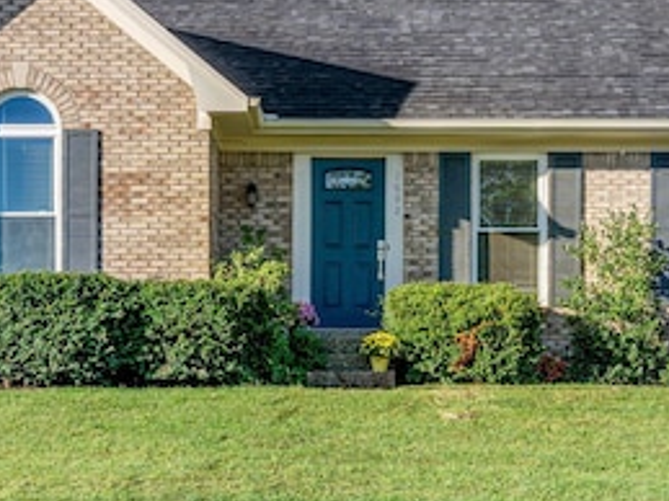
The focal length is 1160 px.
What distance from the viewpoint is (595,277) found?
14.1 metres

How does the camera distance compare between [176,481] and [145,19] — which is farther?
[145,19]

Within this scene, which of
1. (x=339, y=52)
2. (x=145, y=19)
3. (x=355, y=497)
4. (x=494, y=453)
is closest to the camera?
(x=355, y=497)

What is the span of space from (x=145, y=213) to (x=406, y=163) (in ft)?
11.4

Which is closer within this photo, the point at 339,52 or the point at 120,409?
the point at 120,409

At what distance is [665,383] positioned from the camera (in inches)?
527

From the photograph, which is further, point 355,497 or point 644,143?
point 644,143

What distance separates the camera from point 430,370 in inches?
482

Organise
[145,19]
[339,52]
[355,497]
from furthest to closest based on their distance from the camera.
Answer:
1. [339,52]
2. [145,19]
3. [355,497]

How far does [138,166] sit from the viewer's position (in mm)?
12770

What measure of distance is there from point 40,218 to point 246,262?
2.37 meters

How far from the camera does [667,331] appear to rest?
549 inches

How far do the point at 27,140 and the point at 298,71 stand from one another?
3.81 m

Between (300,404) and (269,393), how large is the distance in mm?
538

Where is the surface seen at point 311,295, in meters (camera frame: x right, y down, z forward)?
(-0.28, 0.56, 14.36)

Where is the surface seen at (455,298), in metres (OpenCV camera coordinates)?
(1.28, 0.50, 12.25)

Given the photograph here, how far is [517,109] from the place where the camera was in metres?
14.1

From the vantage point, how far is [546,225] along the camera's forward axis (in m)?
14.2

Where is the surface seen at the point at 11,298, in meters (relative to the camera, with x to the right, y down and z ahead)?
(-3.08, 0.45, 11.14)

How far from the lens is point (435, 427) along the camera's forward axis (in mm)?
9409

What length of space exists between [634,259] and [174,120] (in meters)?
5.63

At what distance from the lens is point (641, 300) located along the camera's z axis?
1361 cm

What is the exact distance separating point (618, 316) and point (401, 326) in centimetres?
290
